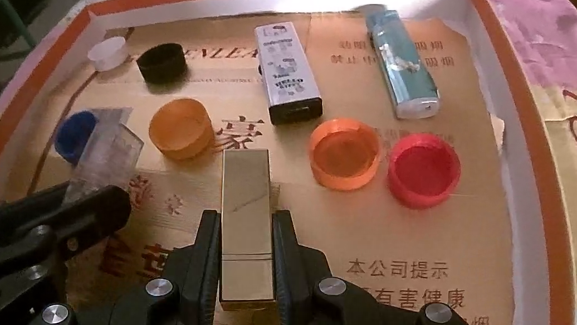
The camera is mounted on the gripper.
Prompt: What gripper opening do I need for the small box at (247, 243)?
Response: The estimated width of the small box at (247, 243) is 1.6 cm.

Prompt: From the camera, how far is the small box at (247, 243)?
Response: The photo places the small box at (247, 243) at a depth of 10.7 cm.

